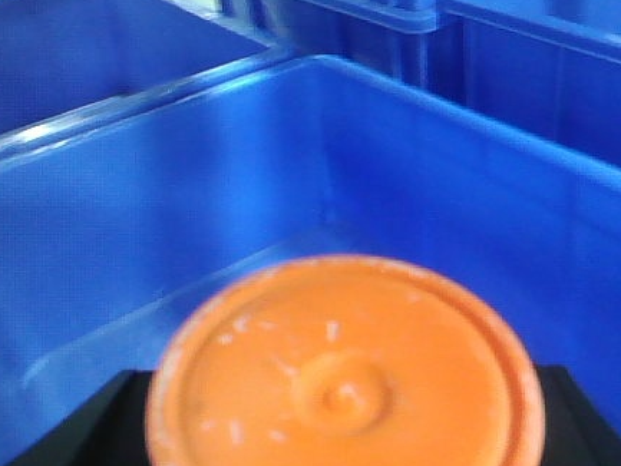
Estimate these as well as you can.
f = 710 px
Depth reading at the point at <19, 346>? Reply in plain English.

53.1 centimeters, roughly.

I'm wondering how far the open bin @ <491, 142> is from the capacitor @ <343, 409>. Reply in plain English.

Roughly 37.1 centimeters in a straight line.

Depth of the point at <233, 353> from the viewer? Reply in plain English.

The camera is 9.3 centimeters from the point at <233, 353>.

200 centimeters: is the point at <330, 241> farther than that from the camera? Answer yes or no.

No

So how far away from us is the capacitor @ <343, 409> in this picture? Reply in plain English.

8.5 centimeters, roughly.

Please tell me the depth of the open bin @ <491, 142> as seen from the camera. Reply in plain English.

That's 43.2 centimeters.

